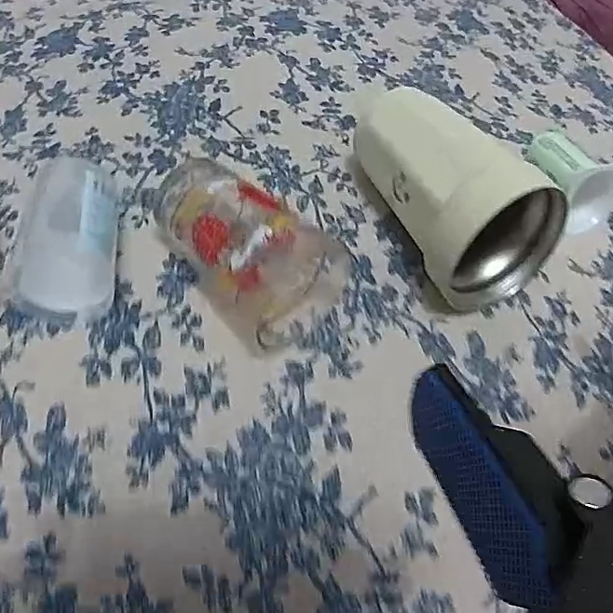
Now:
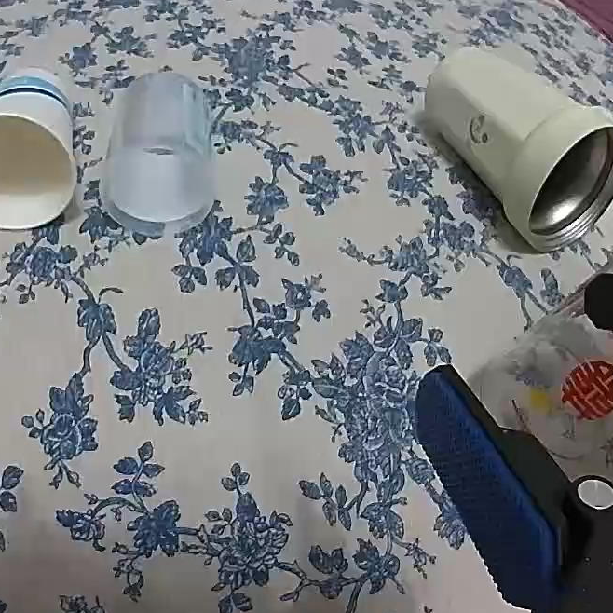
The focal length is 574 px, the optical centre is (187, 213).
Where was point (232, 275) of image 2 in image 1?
[136, 365]
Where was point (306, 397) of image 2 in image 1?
[195, 490]
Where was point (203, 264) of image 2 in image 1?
[109, 354]
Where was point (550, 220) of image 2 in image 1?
[480, 276]
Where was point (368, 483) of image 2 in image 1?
[252, 572]
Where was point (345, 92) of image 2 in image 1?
[274, 139]
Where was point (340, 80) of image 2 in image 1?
[272, 124]
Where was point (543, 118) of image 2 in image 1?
[464, 179]
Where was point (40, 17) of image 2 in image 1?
out of view
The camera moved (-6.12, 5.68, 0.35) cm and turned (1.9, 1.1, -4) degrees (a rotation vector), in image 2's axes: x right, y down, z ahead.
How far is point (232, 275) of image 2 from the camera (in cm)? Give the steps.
Same point in image 1: (136, 365)
Lens distortion: small
With the camera's turn undone = (136, 365) rotated by (-1.9, -1.1, 4) degrees = (113, 382)
Parallax in x = 113 - 232 = -119 px
Pixels from centre = 113 - 187 = -74 px
Depth = (focal length × move right - pixels from centre × move ahead) / parallax = (574 × (-6.12) - (-74) × 0.35) / (-119) = (-3512.88 - (-25.9)) / (-119) = -3486.98 / (-119) = 29.3 cm
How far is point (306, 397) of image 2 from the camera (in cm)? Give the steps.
Same point in image 1: (195, 490)
Lens distortion: too large to triangulate
Depth ≈ 23.6 cm
